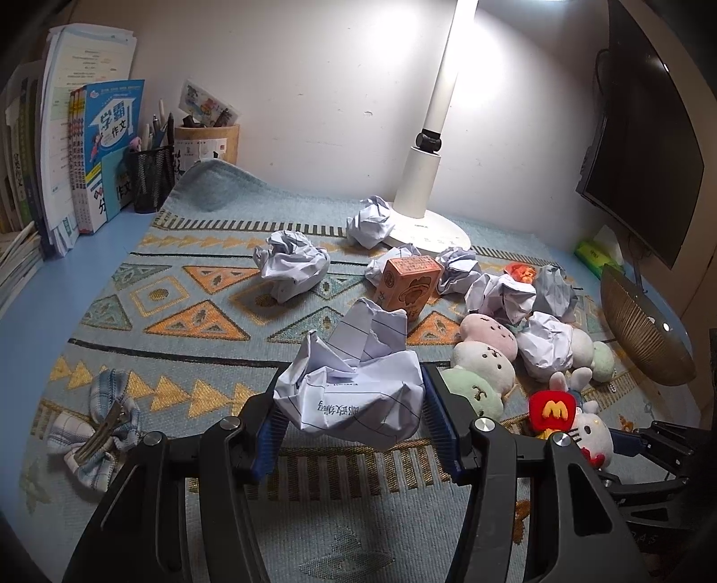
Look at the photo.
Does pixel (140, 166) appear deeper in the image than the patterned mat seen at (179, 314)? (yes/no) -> Yes.
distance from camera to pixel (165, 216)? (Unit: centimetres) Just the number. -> 27.6
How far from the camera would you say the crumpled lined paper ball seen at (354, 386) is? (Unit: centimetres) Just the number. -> 9.6
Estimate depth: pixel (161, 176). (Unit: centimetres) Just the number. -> 29.6
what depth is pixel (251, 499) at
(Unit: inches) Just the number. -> 4.0
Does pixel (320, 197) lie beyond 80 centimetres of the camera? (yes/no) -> No.
